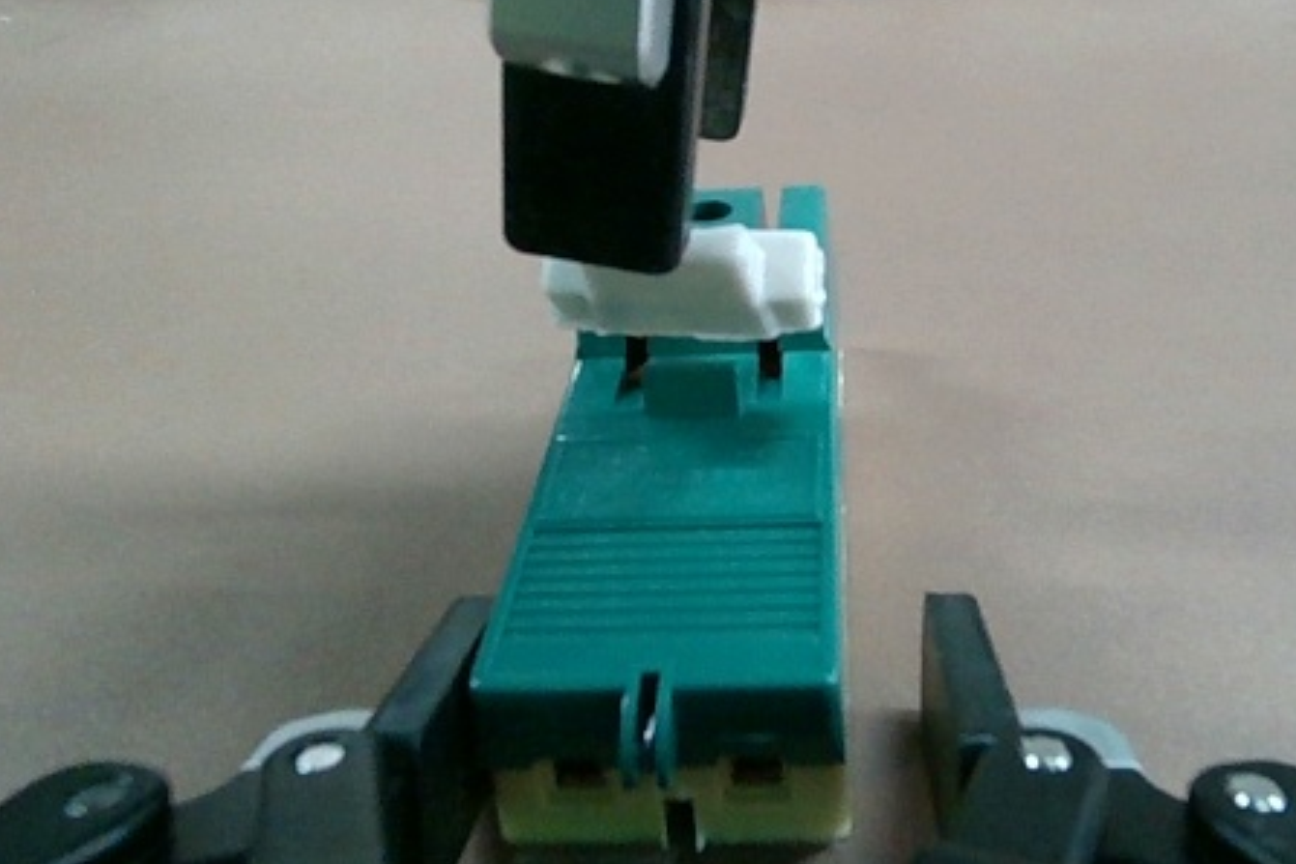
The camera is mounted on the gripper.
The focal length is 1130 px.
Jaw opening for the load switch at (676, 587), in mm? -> 42 millimetres
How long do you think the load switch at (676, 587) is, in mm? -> 69 millimetres
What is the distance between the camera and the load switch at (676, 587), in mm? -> 139 millimetres
